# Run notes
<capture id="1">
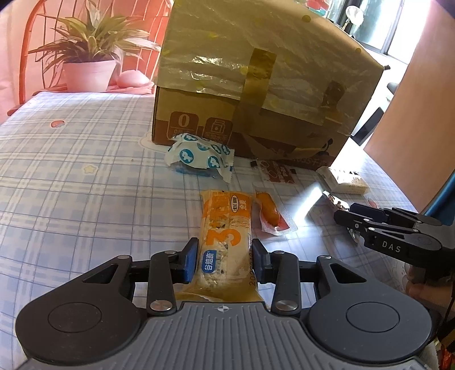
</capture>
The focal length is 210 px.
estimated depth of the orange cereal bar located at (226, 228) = 5.7 inches
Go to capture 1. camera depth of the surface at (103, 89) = 16.7 inches
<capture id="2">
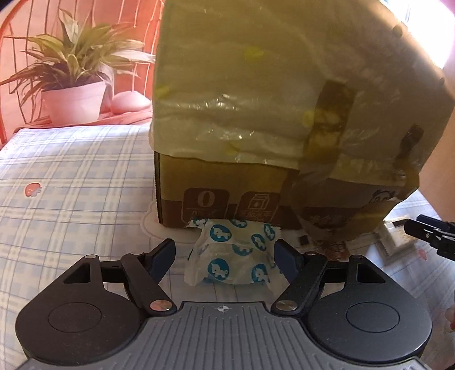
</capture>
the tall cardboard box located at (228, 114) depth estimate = 4.5 inches
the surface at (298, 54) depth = 3.6 inches
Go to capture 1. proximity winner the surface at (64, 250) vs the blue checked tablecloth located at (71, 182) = The surface at (64, 250)
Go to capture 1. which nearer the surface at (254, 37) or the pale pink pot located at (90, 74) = The surface at (254, 37)
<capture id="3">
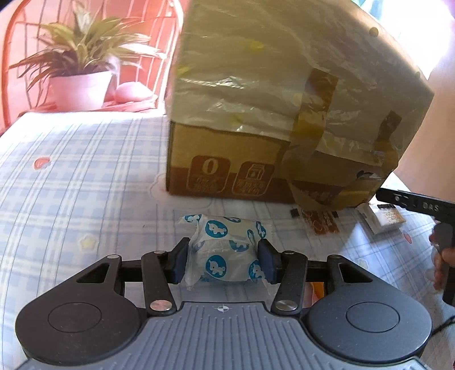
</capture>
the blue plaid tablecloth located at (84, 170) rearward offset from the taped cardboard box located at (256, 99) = 2.3 inches
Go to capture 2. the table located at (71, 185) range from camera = 7.7 inches
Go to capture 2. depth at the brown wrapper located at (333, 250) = 7.7 inches
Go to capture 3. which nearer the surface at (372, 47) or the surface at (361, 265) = The surface at (372, 47)
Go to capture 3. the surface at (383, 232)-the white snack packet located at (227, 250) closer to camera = The white snack packet located at (227, 250)
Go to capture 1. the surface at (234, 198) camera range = 6.4 inches
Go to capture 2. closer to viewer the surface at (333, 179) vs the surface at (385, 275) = The surface at (385, 275)
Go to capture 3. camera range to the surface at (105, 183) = 7.8 inches
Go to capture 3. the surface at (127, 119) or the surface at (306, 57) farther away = The surface at (127, 119)
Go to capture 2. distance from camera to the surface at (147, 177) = 9.0 inches
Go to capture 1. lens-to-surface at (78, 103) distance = 12.1 inches
